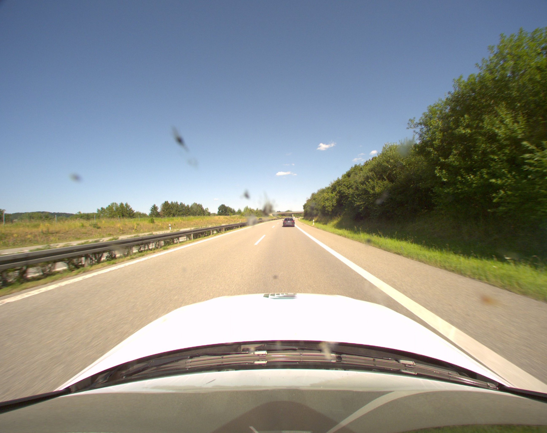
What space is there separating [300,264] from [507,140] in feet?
30.0

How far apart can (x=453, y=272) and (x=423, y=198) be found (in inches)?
437

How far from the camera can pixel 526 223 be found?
21.5 feet

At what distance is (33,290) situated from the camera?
170 inches

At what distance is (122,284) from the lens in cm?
469

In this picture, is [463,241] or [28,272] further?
[463,241]

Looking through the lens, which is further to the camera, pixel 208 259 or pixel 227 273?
pixel 208 259

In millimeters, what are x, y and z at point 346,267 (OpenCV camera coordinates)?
(2046, 1519, 6055)

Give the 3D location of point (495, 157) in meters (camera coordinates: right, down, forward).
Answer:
(8.48, -2.21, 7.97)

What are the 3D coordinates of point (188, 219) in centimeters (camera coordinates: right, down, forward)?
(-2360, 121, 5472)

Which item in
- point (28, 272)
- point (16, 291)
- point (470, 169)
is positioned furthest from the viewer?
point (470, 169)

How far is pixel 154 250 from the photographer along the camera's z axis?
9388mm

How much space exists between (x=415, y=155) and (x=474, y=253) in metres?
5.39

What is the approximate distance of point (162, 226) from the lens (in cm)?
3924

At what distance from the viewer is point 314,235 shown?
16.3 metres

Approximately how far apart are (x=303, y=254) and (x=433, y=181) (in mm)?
8385

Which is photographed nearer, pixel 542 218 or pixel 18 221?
pixel 542 218

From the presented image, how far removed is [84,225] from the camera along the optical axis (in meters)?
25.9

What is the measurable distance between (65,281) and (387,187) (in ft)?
60.3

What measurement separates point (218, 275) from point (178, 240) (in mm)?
8771

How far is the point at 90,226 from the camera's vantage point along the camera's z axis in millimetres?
26587

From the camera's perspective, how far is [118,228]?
96.5 ft

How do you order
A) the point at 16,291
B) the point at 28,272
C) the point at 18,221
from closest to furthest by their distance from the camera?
the point at 16,291
the point at 28,272
the point at 18,221
